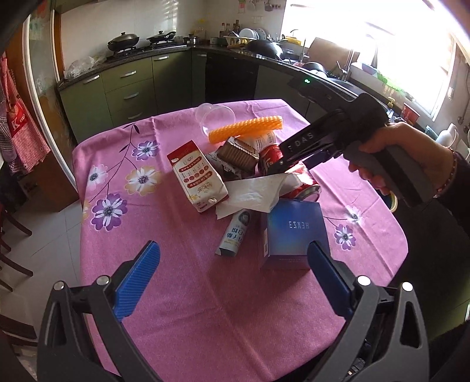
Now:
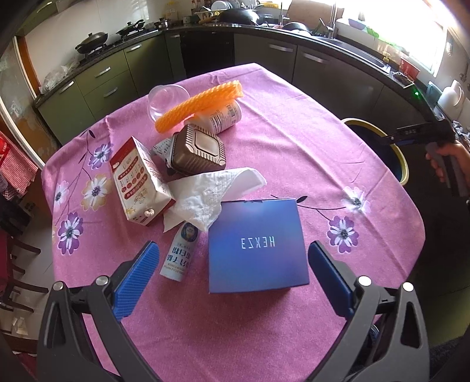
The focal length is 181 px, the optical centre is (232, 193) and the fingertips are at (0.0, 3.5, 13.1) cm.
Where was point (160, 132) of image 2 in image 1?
[212, 142]
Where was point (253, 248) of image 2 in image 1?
[297, 228]
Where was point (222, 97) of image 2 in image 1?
[270, 128]
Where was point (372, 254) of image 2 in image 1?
[366, 254]
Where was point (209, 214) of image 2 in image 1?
[269, 203]
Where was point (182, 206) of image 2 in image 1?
[240, 199]
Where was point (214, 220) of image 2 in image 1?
[273, 206]
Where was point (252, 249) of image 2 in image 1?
[297, 229]
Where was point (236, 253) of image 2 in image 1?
[287, 230]
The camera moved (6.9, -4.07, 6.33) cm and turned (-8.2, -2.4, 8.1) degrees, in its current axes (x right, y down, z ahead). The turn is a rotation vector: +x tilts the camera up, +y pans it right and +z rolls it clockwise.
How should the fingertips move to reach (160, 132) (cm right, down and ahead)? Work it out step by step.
Match in image 1: (212, 142)
Lens distortion: too large to triangulate
Depth ≈ 24.9 cm
Right of the camera ≈ -11.0 cm
Down from the camera ≈ -9.2 cm
Offset = (right, down, depth) − fingertips = (-11.0, -9.2, 24.9) − (0.0, 3.5, 13.1) = (-11.0, -12.7, 11.8) cm
Between the fingers? no
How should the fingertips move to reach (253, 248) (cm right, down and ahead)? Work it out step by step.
Match in image 1: (297, 228)
Lens distortion: small
With the camera's turn undone = (297, 228) rotated by (8.2, 2.4, -8.1) degrees = (307, 192)
Shift in y = 192 − 248 = -56 px
Pixels from centre = 192 − 193 = -1 px
Depth = (focal length × move down − pixels from centre × move ahead) / shift = (181 × (-4.07) − (-1) × 6.33) / (-56) = (-736.67 − (-6.33)) / (-56) = -730.34 / (-56) = 13.0 cm
Right of the camera ≈ 1.6 cm
Down from the camera ≈ 4.2 cm
Offset = (right, down, depth) − fingertips = (1.6, 4.2, 13.0) − (0.0, 3.5, 13.1) = (1.6, 0.7, -0.1) cm
Between the fingers? yes
